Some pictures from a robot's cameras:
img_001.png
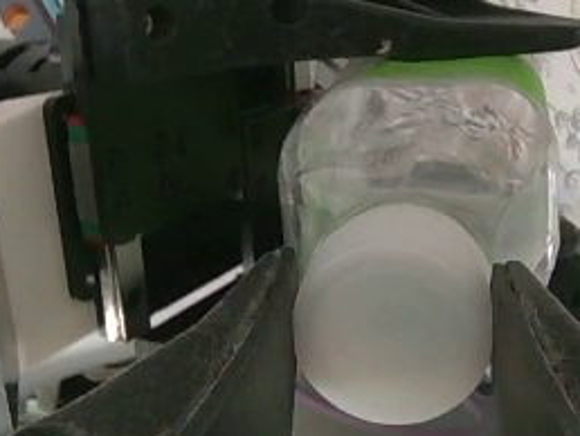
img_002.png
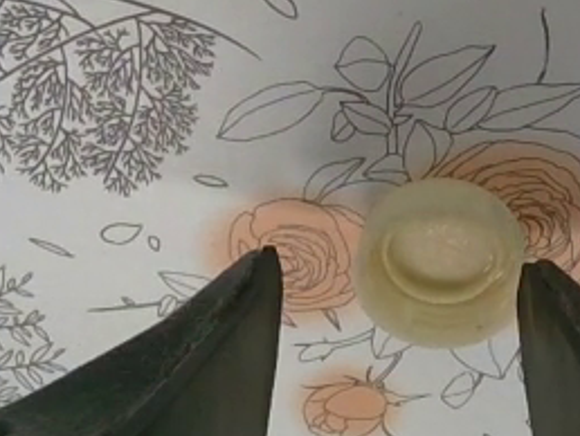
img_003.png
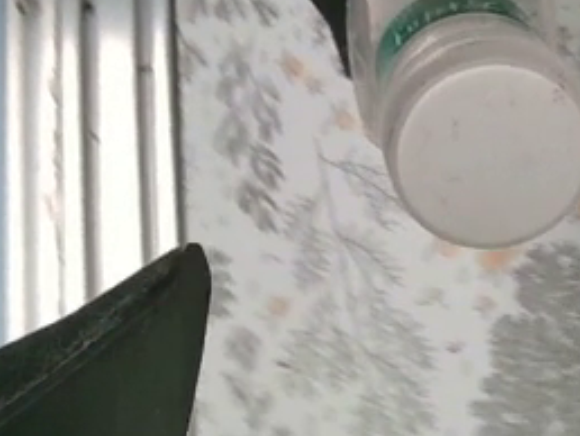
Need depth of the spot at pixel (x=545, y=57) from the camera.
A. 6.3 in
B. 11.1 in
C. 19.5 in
A
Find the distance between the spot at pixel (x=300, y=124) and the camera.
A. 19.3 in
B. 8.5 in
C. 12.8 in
A
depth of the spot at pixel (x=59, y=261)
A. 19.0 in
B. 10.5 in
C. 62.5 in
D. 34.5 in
A
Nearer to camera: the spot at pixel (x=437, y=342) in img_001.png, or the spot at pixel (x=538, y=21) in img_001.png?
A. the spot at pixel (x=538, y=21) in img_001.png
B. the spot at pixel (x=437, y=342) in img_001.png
B
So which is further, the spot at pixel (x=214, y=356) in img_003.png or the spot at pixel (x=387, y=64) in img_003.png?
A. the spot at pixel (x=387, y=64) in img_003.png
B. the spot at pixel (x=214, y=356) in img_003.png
B
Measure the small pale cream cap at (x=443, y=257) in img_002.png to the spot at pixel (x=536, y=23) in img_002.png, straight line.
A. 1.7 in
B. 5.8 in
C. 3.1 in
A
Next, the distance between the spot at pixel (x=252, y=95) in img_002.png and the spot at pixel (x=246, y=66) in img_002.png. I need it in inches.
0.2 in
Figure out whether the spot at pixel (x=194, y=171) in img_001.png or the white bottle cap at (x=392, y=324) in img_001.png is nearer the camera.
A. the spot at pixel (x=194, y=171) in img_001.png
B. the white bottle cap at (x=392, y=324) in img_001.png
B
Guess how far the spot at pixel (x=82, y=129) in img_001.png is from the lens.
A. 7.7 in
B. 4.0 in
A
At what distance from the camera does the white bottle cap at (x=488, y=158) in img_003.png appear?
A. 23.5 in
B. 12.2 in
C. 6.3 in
C
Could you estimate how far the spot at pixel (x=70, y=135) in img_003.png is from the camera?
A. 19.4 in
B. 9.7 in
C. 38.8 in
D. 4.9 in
A
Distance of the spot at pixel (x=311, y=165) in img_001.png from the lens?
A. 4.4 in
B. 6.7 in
B
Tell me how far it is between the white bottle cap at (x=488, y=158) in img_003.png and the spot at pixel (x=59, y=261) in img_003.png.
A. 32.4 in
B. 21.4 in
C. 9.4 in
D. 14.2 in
D
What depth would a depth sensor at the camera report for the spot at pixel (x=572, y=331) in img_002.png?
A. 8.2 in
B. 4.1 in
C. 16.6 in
B
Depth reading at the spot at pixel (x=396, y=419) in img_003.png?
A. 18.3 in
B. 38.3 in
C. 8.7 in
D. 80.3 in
A
